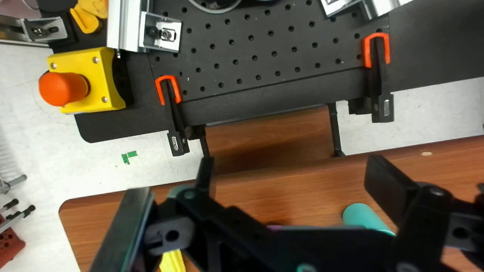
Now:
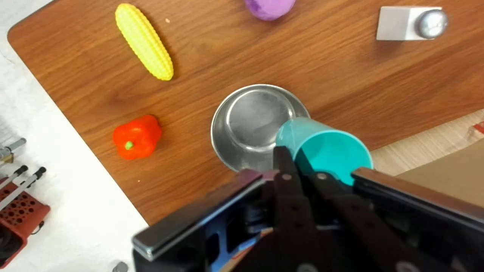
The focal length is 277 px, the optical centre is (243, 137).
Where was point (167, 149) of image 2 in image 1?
out of view
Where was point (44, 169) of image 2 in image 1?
[33, 207]
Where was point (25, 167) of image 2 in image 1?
[16, 201]
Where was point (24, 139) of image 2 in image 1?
[25, 176]
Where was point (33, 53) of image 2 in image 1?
[75, 228]
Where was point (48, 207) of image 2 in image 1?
[24, 243]
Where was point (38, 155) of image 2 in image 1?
[33, 193]
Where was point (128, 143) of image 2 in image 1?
out of view
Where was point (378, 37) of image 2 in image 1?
out of view
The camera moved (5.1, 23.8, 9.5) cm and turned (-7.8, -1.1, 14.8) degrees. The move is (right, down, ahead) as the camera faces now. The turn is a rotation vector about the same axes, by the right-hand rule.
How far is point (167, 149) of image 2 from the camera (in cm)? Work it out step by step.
Match in image 1: out of view, so can't triangulate
Depth ~ 38.8 cm
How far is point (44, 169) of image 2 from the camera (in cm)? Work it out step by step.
Match in image 1: (33, 207)
Lens distortion: small
With the camera's turn undone = (33, 207) rotated by (7.8, 1.1, -14.8) degrees = (67, 215)
Shift in y = 215 - 169 = 46 px
Pixels from centre = 215 - 137 = 78 px
Depth = (focal length * move down - pixels from centre * move ahead) / shift = (277 * 23.8 - 78 * 9.5) / 46 = (6592.6 - 741) / 46 = 5851.6 / 46 = 127.2 cm
